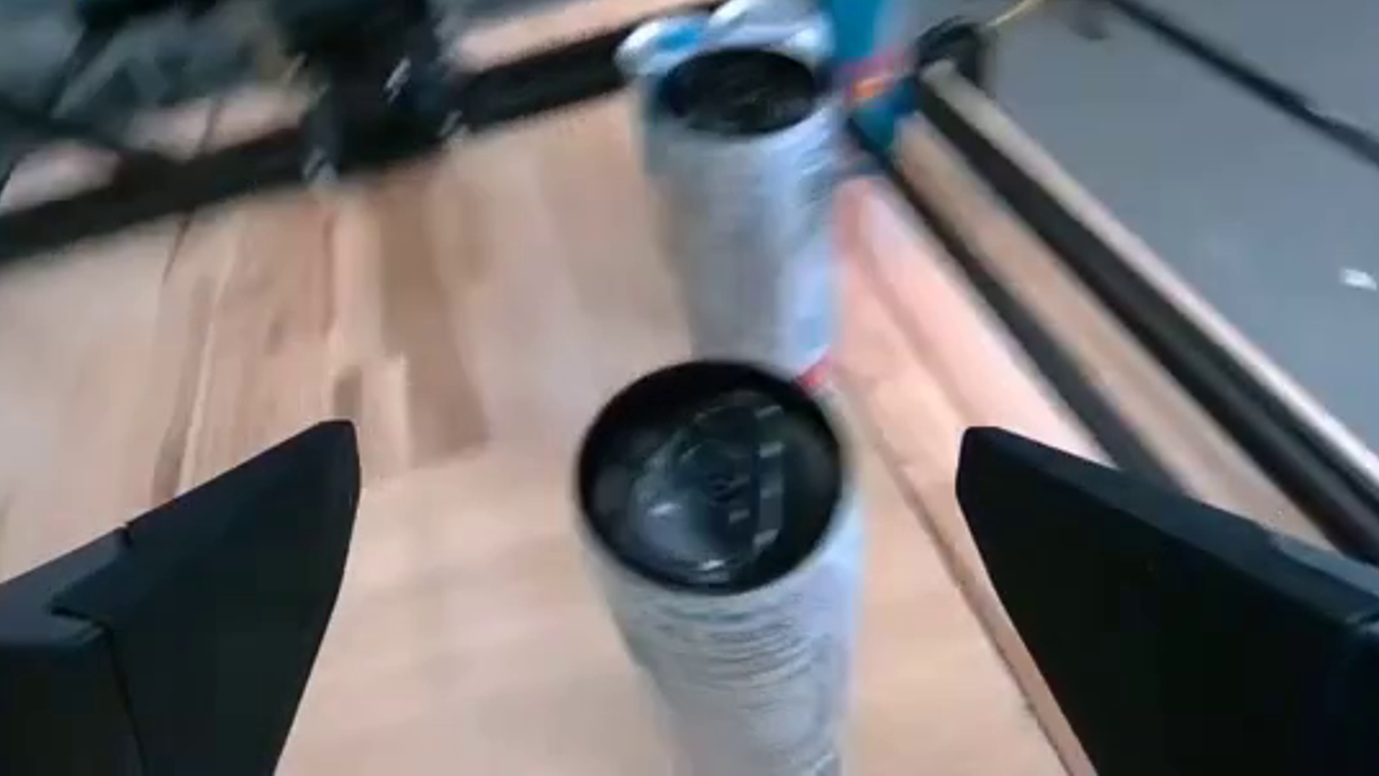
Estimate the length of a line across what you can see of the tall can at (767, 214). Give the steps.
Real size ≈ 5.6 cm
Edges: (661, 214), (830, 214)
Size in pixels = 830 - 661 = 169 px
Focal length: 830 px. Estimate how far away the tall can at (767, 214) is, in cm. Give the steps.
Distance from the camera = focal length · real size / size in pixels = 830 · 5.6 / 169 = 27.5 cm
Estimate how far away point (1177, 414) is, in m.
0.378
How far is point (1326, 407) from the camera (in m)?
1.248
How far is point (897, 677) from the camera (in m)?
0.279
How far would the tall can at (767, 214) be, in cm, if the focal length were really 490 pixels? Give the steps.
Distance from the camera = focal length · real size / size in pixels = 490 · 5.6 / 169 = 16.2 cm
